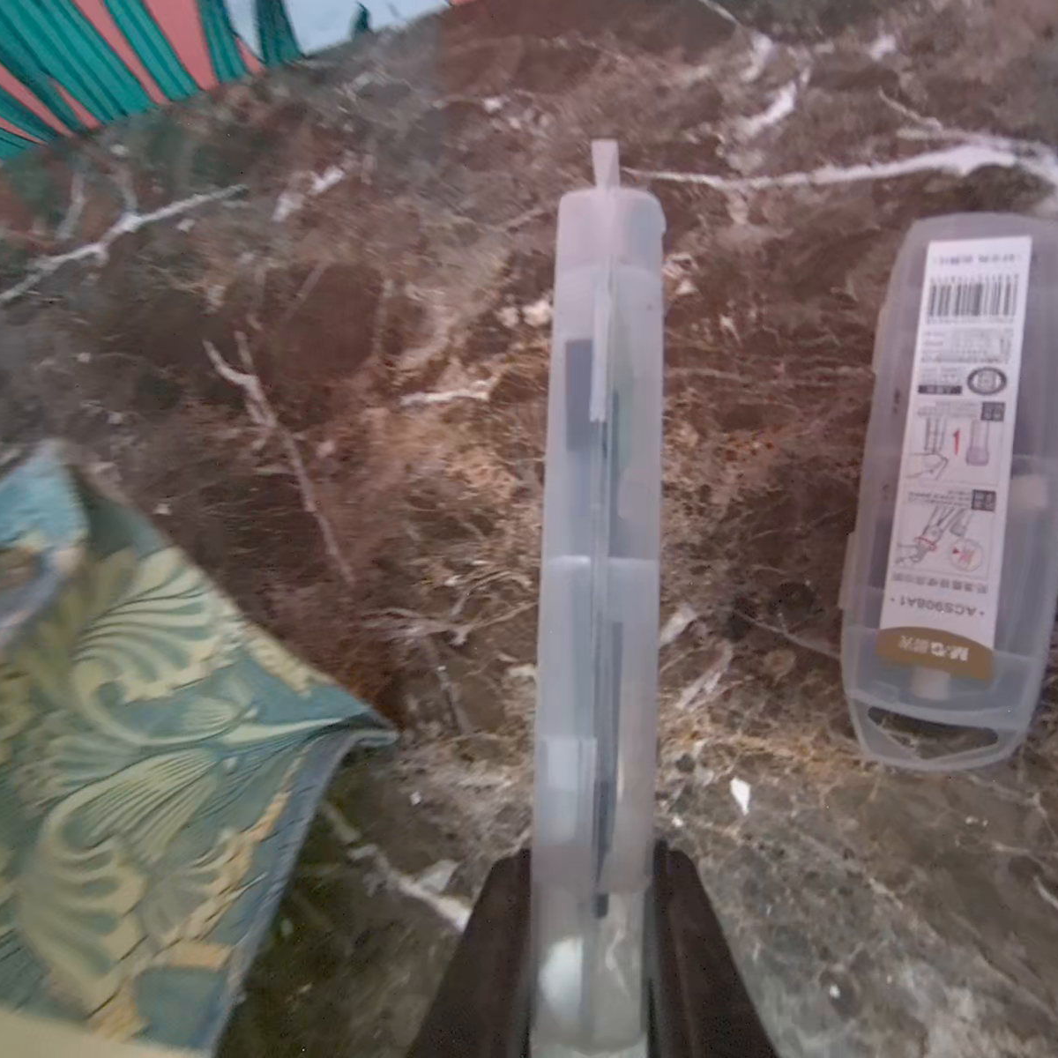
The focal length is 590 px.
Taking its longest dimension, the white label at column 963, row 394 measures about 109 millimeters.
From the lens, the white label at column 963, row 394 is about 155 millimeters away.
